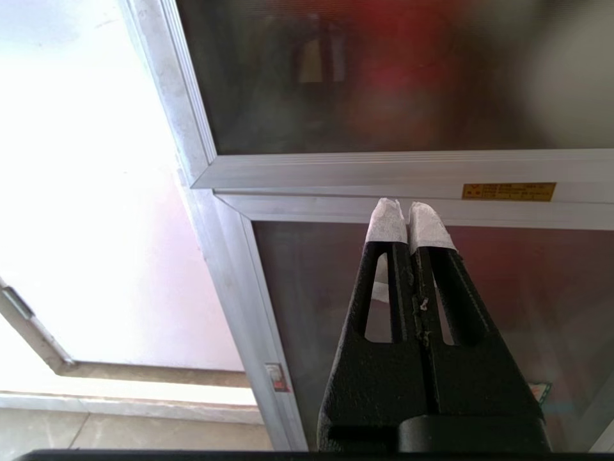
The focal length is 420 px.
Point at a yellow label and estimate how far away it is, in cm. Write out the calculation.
Position in the image: (509, 191)
Edge pixels: (462, 192), (553, 192)
Span in the image = 553 - 462 = 91 px
True span ≈ 8.5 cm
Depth = focal length · true span / span in the image = 420 · 8.5 / 91 = 39.2 cm
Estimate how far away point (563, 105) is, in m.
0.342
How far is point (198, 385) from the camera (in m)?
1.057
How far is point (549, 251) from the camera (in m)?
0.440
